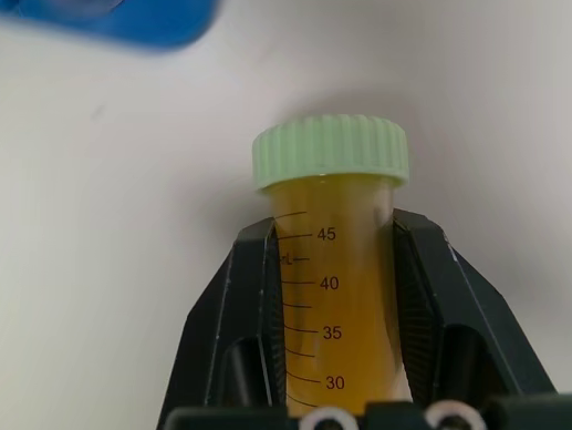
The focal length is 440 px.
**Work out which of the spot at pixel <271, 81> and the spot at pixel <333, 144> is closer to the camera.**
The spot at pixel <333, 144>.

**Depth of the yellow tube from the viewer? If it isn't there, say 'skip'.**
~8.5cm.

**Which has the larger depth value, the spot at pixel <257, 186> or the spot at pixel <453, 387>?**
The spot at pixel <257, 186>.

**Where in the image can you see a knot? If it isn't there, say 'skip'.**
skip

